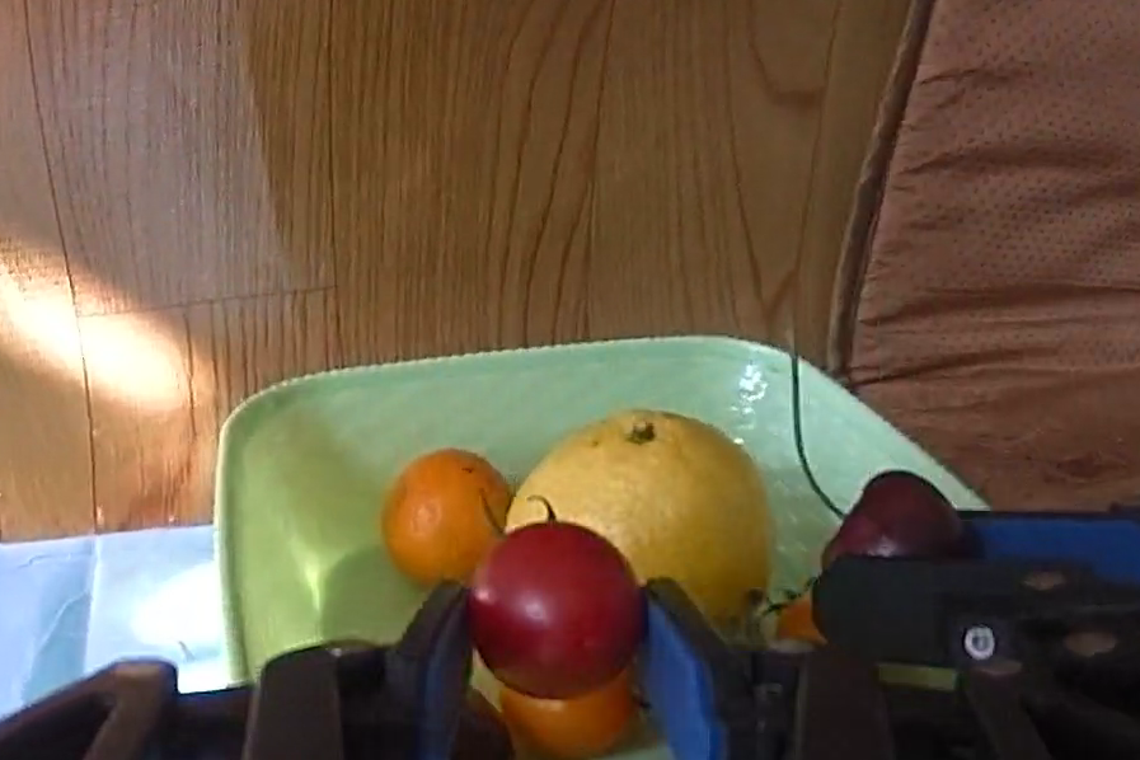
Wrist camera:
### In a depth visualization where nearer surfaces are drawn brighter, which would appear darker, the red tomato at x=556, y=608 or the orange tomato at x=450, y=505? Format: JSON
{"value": "the orange tomato"}

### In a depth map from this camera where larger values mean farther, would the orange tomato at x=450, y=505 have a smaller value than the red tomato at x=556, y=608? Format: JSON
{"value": "no"}

